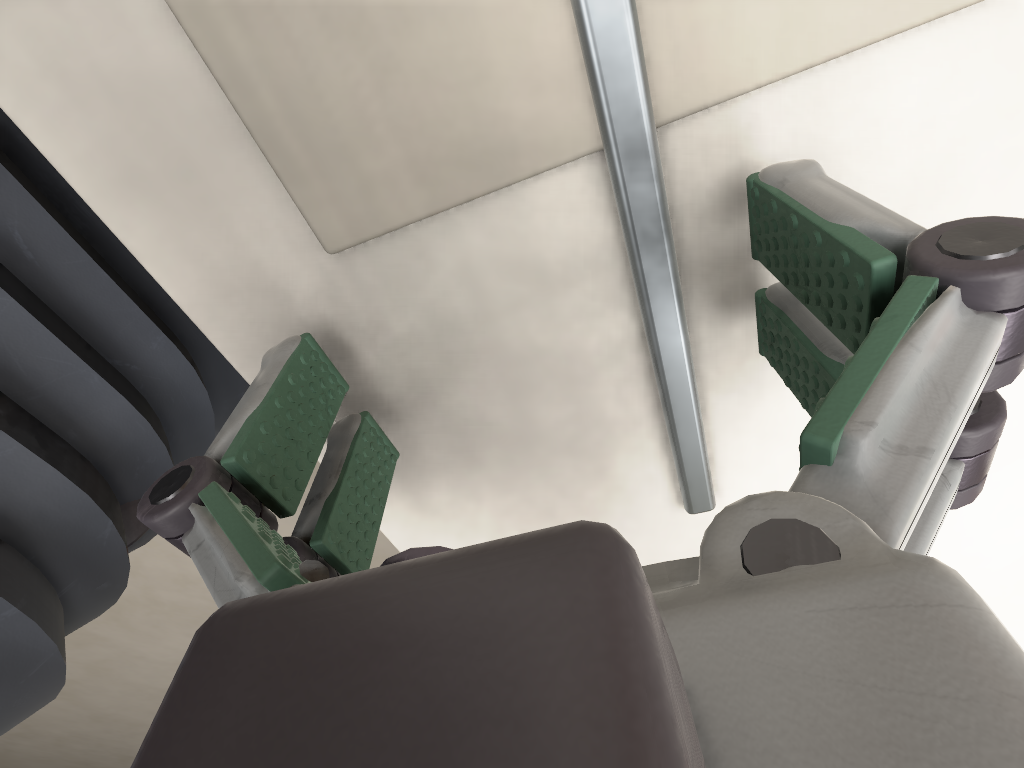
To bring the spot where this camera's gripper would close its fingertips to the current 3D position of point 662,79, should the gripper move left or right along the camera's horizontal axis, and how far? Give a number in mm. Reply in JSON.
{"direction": "right", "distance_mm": 25}

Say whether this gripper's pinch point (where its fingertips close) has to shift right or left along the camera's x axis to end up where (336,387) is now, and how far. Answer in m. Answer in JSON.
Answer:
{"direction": "left", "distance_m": 0.056}

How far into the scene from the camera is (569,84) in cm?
10.6

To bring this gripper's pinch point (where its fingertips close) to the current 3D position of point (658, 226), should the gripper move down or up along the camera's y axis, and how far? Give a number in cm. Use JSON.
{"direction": "up", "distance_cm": 2.7}

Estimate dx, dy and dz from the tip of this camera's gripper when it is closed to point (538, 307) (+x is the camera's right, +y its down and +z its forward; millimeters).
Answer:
(0, -10, 7)

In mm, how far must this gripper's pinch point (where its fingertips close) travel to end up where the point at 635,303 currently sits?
31

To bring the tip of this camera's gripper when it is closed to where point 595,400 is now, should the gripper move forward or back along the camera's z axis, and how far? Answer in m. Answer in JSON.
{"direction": "forward", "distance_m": 0.029}

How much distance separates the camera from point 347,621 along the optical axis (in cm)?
3.0

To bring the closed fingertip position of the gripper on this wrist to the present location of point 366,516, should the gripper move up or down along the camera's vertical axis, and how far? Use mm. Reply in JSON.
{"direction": "down", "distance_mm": 47}

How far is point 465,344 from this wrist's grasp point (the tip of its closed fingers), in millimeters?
26

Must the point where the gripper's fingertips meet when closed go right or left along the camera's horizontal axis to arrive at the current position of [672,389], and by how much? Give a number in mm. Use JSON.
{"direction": "right", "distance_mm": 42}

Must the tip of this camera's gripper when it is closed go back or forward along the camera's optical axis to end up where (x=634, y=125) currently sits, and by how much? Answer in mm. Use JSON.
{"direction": "back", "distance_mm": 27}

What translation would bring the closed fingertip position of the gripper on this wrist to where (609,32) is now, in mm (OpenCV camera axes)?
(12, -58, -38)

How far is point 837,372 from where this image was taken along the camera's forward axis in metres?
0.10

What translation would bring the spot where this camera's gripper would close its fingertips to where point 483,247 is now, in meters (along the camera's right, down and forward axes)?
(-0.015, -0.024, -0.004)

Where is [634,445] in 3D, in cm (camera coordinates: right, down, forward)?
(4.4, 2.2, 17.8)

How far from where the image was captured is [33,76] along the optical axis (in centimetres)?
10.7

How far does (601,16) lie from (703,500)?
0.515 ft
